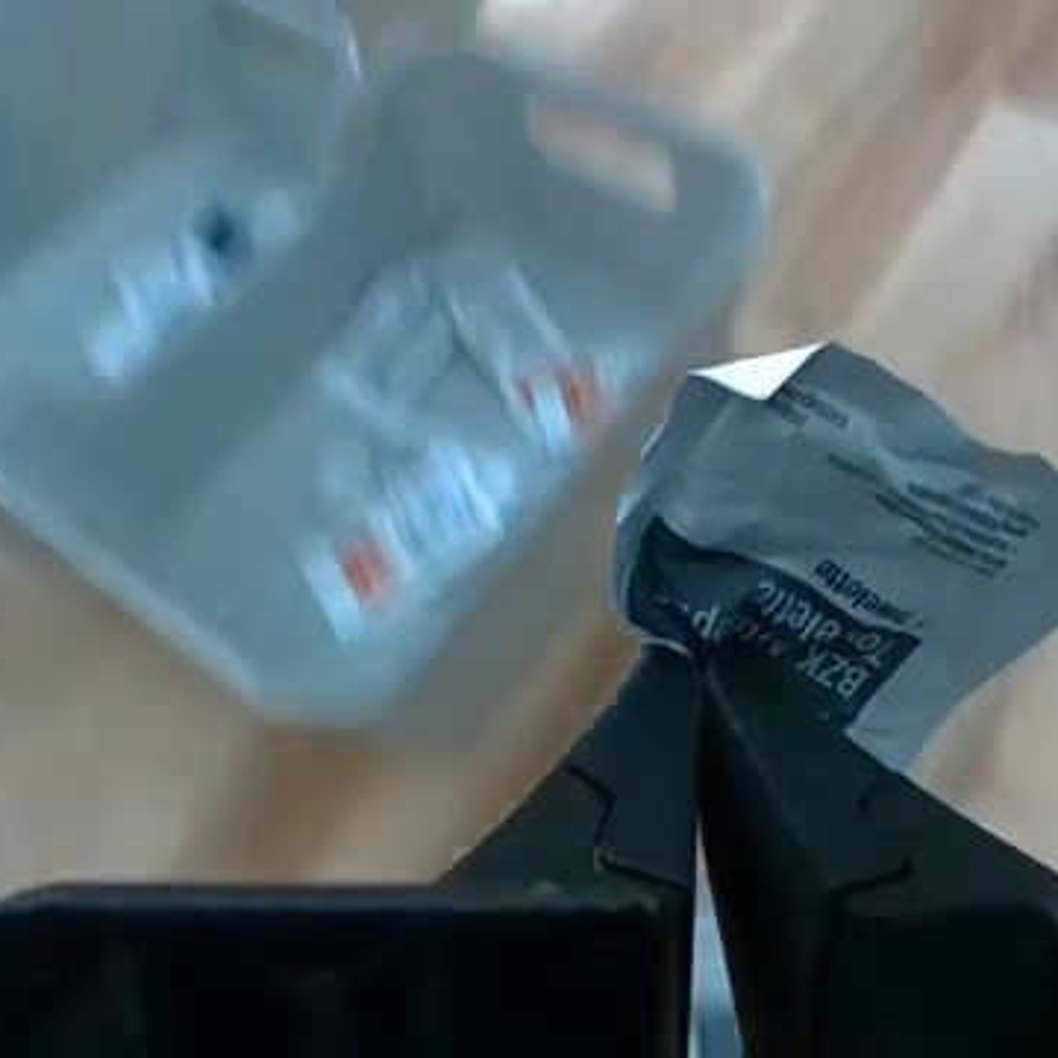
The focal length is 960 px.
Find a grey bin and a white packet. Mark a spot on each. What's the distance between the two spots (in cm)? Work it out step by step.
Grey bin: at (101, 456), depth: about 27.9 cm
White packet: at (859, 553), depth: about 10.6 cm
Gap in the image plane: about 17.8 cm
Depth gap = 27.9 - 10.6 = 17.3 cm
Total distance = sqrt(gap in the image plane^2 + depth gap^2) = sqrt(17.8^2 + 17.3^2) = 24.8 cm
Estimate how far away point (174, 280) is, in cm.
33.6
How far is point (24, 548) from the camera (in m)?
0.30
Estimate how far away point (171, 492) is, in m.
0.31
